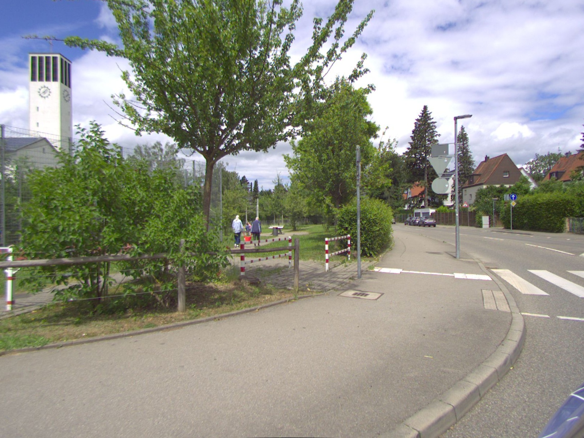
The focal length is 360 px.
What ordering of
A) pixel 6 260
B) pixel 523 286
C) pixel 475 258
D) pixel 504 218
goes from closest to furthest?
1. pixel 6 260
2. pixel 523 286
3. pixel 475 258
4. pixel 504 218

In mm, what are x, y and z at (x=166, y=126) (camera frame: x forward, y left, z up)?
(7265, 2531, 1785)

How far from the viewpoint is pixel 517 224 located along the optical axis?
36055 mm

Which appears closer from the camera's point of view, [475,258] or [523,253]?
[475,258]

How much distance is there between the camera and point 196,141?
7173 mm

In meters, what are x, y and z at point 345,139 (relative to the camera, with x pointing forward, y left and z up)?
(15.59, -2.31, 3.30)

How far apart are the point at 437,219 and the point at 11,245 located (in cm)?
6428

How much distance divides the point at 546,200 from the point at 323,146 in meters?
25.6

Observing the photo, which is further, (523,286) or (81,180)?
(523,286)

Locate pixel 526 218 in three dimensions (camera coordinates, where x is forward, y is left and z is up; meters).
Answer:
(34.30, -22.17, 0.01)

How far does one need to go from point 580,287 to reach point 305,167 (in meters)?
9.40

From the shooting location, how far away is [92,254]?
4.77 metres

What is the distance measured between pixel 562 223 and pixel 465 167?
1943 inches

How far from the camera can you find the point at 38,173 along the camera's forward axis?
5.45 metres

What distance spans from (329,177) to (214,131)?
26.8ft

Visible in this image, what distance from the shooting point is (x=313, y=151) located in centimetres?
1500

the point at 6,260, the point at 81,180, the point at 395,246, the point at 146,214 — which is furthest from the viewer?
the point at 395,246

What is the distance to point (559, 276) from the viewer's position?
9.64 metres

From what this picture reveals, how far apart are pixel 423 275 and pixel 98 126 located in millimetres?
8081

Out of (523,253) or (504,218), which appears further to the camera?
(504,218)

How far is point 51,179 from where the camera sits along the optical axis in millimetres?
5537

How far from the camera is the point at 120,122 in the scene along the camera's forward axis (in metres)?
6.84

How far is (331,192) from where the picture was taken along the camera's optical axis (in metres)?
15.3
